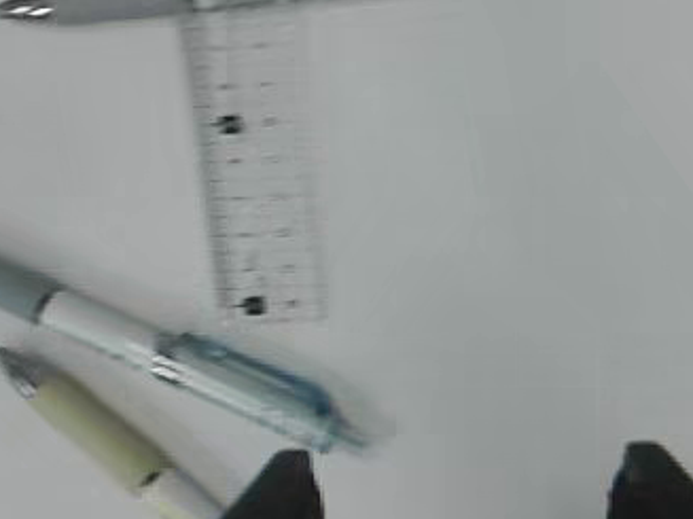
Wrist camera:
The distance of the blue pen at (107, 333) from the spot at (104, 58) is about 7.5 cm.
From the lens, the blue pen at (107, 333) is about 29.0 cm away.
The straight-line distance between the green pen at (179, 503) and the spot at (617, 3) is 17.7 cm.
